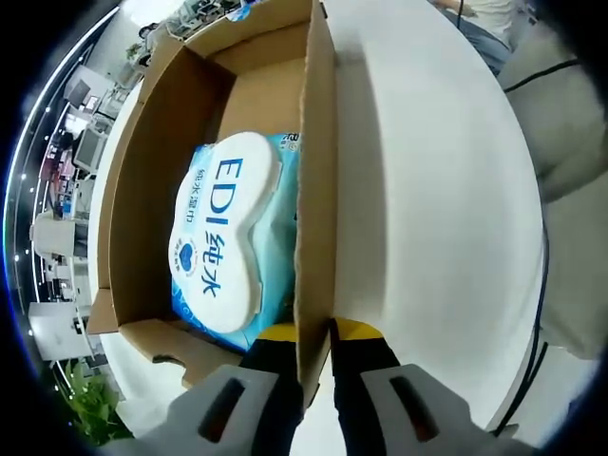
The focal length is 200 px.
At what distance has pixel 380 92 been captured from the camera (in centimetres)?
13.7

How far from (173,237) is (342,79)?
0.631 feet

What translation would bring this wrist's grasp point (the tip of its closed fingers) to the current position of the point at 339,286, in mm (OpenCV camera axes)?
(20, -12, 11)

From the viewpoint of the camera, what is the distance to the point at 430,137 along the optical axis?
4.89 inches

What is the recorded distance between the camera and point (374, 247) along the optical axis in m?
0.131

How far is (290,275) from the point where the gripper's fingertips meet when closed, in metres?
0.039

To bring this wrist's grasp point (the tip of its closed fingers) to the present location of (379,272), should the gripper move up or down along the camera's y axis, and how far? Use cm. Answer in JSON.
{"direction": "up", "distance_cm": 2.3}

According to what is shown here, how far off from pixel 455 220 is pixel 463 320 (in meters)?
0.074

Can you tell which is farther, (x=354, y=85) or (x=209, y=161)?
(x=354, y=85)

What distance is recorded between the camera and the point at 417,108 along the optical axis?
0.420 feet

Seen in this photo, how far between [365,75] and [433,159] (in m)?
0.103

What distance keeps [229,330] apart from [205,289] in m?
0.025

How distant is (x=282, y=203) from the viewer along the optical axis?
3.72 inches

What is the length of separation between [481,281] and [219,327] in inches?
6.81

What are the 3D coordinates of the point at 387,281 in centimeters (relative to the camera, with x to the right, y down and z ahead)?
(4.9, 3.4, 12.7)

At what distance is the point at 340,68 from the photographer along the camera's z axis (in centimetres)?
15.0

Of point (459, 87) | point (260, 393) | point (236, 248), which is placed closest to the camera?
point (260, 393)

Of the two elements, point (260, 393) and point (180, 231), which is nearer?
point (260, 393)

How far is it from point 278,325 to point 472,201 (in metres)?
0.151

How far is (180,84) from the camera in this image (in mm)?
127

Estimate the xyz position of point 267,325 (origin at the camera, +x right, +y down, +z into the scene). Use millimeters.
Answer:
(-24, 47, 91)

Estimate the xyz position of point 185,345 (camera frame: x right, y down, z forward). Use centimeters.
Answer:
(-8.2, 7.2, 9.2)

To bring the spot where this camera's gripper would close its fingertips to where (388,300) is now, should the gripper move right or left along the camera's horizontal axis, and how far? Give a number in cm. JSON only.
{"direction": "right", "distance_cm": 5.2}

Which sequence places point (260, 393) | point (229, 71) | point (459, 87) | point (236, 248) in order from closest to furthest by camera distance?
point (260, 393) → point (236, 248) → point (459, 87) → point (229, 71)

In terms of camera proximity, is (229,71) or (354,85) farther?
(229,71)

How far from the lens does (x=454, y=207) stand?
0.117m

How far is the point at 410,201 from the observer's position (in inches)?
4.98
